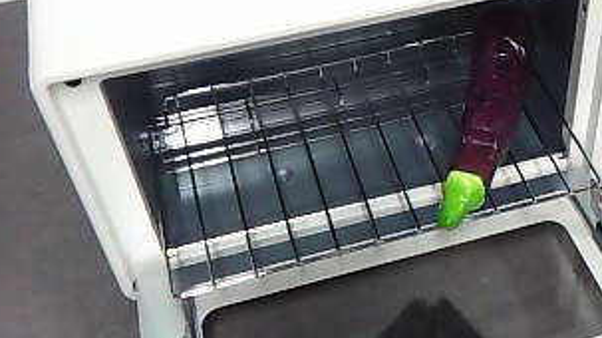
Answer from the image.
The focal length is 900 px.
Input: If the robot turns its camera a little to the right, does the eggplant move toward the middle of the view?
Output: Yes
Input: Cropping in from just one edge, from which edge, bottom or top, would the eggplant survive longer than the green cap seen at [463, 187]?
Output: Bottom
